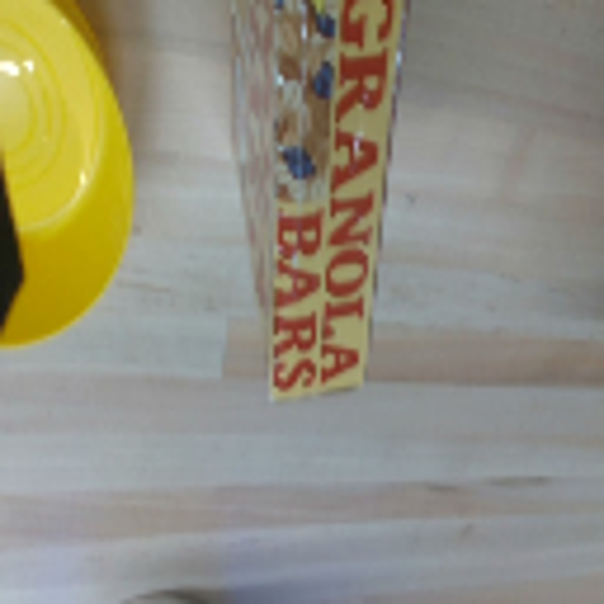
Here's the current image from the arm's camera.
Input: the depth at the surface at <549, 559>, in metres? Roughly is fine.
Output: 0.55 metres
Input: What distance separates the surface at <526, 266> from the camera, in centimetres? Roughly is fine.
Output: 38 centimetres
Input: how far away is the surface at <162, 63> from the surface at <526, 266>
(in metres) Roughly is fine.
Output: 0.24 metres
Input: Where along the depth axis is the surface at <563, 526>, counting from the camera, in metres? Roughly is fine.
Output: 0.53 metres
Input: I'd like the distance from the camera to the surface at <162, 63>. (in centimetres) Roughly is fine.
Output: 27 centimetres
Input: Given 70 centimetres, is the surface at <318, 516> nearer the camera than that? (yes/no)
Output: yes
